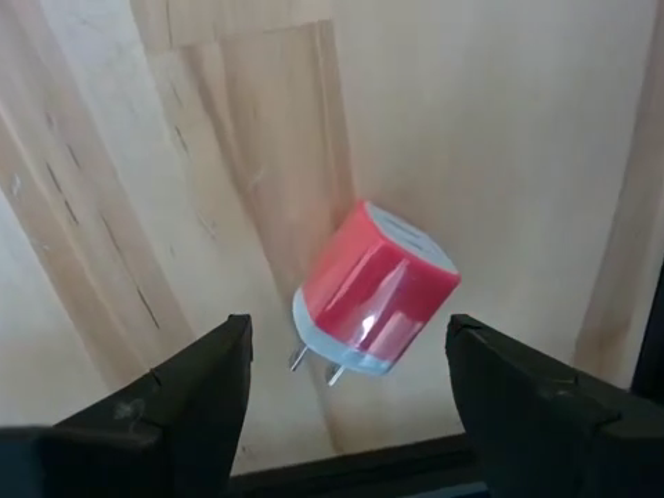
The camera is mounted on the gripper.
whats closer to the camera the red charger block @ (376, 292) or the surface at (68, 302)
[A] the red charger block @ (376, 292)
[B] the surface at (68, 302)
A
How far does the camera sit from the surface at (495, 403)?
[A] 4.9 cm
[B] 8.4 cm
B
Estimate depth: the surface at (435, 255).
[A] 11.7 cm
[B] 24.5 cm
A
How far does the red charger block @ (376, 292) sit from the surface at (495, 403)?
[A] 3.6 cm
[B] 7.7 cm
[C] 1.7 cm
A
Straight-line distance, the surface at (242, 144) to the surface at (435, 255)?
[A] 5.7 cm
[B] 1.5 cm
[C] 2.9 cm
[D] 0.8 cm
A
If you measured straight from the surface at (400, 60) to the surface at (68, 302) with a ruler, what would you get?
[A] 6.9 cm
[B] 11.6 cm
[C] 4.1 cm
B
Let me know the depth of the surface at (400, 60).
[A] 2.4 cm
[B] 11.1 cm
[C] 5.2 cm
B
